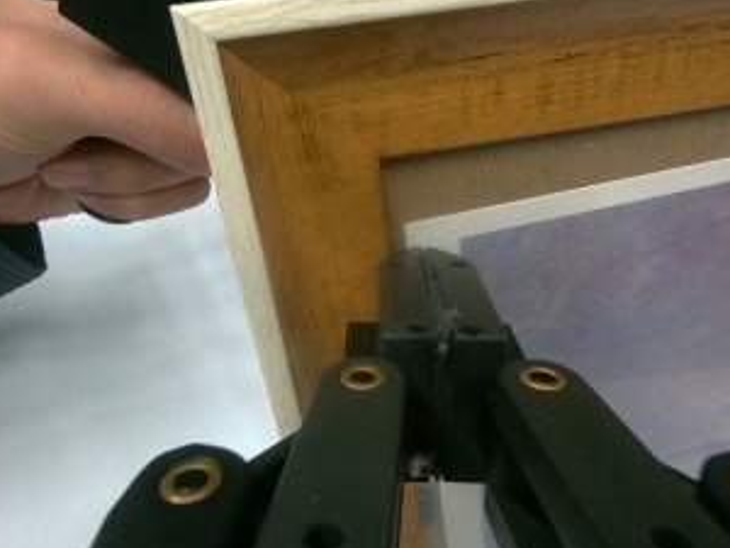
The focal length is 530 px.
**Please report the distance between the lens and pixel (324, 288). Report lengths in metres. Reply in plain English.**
From the viewpoint of this photo, pixel (324, 288) is 0.110m away.

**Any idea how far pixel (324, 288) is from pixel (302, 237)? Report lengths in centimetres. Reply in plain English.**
The vector from pixel (324, 288) to pixel (302, 237) has a length of 1.3cm.

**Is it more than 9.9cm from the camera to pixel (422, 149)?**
yes

